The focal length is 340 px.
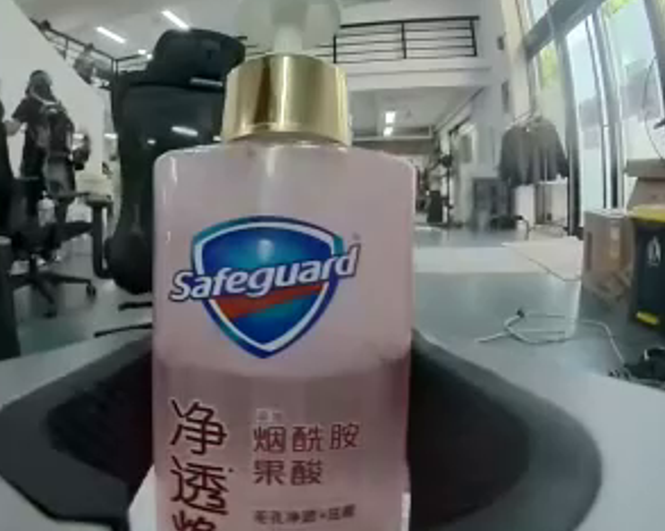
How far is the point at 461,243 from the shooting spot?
14.090 ft

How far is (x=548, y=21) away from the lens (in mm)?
3630

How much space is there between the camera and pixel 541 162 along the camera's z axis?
408.1cm

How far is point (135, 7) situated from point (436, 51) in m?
6.647

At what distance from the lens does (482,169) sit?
5.917 m

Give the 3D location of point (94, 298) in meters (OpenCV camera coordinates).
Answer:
(-1.485, 0.284, 1.935)

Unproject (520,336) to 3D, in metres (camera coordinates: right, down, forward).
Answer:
(0.942, 0.389, 1.720)

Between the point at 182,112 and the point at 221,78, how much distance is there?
16.5cm

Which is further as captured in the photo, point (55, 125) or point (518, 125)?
point (518, 125)

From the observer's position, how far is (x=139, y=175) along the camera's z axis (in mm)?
911

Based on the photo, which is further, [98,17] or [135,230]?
[98,17]

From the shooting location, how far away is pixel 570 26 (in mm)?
3253

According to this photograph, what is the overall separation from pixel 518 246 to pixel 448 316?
2.526 metres

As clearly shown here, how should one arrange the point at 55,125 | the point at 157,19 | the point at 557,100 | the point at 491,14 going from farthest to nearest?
the point at 157,19, the point at 491,14, the point at 557,100, the point at 55,125

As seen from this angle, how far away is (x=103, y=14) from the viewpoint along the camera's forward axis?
211.82 inches

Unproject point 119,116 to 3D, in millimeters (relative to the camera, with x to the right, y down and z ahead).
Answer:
(-612, -401, 805)

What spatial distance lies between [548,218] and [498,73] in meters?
2.550

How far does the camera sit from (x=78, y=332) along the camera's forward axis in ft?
4.853

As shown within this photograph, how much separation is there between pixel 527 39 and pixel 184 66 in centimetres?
569.2

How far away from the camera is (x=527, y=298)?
2249 millimetres

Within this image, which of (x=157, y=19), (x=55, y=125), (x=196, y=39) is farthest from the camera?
(x=157, y=19)

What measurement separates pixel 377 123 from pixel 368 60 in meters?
1.531

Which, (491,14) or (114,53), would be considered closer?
(491,14)
